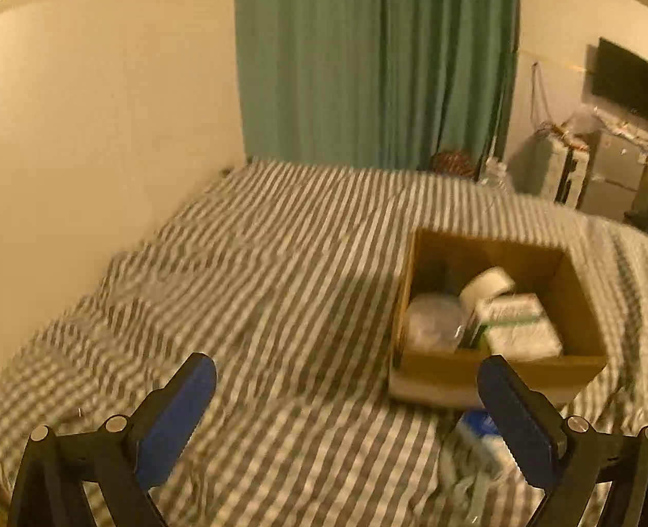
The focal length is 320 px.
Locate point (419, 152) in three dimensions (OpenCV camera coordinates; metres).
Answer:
(0.710, -0.848, 2.233)

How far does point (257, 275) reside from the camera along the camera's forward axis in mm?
456

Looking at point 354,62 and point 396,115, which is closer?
point 354,62

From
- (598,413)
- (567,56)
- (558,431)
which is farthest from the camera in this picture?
(567,56)

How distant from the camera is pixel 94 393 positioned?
0.316 metres

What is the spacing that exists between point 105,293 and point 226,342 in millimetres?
235

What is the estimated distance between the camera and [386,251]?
0.485 metres

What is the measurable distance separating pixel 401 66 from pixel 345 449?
2301 millimetres

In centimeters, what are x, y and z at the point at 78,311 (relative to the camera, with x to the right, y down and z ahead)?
(-38.6, 7.3, 38.4)

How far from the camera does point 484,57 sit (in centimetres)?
163.0

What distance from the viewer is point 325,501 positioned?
224 mm

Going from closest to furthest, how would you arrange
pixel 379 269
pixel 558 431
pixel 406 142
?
pixel 558 431 < pixel 379 269 < pixel 406 142

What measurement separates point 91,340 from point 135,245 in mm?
208

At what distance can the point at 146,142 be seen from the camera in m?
0.481

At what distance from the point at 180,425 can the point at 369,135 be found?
6.950 feet

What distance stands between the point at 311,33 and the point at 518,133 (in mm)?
1585

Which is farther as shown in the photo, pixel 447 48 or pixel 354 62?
pixel 447 48

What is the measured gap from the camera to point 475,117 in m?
1.931

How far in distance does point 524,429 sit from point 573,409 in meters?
0.329

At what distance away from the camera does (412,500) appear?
216mm

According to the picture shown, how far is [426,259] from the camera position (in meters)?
0.391

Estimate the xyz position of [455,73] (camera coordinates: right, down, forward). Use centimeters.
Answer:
(88.8, -132.5, 178.2)

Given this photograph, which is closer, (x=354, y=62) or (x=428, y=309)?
(x=428, y=309)
